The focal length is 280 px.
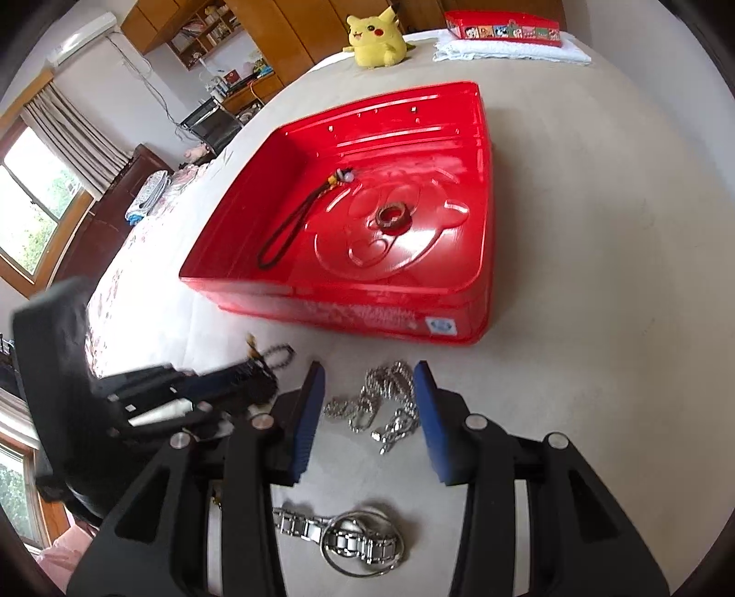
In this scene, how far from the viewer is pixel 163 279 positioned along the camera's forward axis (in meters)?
0.377

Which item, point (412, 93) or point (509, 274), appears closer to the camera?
point (509, 274)

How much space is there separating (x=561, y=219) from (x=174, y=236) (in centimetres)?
59.4

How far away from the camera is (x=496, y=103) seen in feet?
0.897

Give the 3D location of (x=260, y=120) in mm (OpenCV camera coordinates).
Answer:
(-282, -473, 585)

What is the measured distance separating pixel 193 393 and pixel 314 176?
0.278 m

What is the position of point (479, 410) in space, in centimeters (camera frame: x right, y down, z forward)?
(6.3, 6.2, 14.3)

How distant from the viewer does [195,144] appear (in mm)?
2215

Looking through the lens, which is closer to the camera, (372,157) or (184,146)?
(372,157)

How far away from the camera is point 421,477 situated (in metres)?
0.136

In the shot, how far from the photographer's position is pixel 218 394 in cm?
14.4

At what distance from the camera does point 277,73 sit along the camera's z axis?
5.550 feet

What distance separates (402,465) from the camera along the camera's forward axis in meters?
0.143

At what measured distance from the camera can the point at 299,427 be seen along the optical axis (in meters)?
0.078

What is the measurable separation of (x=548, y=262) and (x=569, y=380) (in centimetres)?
8.2

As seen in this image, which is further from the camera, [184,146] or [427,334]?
[184,146]

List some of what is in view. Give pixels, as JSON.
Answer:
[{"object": "heaped silver chain", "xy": [377, 404]}]

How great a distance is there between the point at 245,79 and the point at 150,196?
5.304 ft
